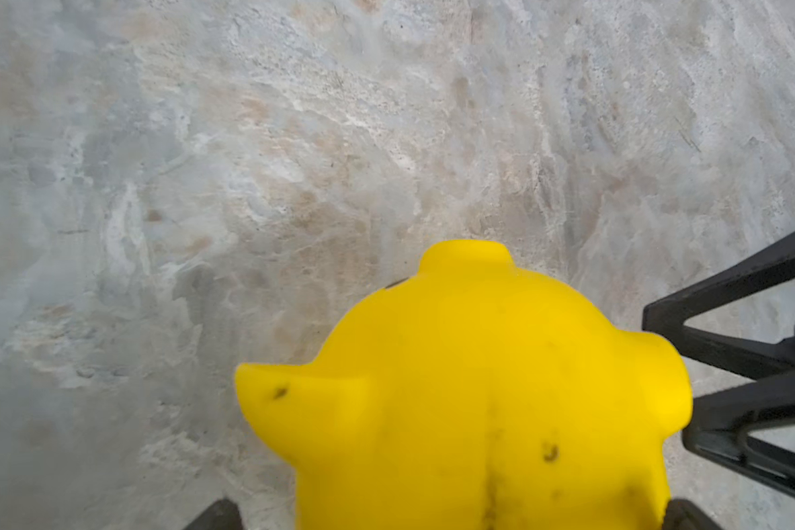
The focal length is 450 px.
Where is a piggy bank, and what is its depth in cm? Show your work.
Pixel: (474, 420)
Endpoints: (271, 449), (661, 449)
Apparent size = 661 − 271 = 390 px
True size ≈ 8.4 cm
Depth = focal length × true size ÷ apparent size = 450 × 8.4 ÷ 390 = 9.7 cm
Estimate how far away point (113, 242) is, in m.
0.15
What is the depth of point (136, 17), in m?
0.17
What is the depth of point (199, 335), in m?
0.16
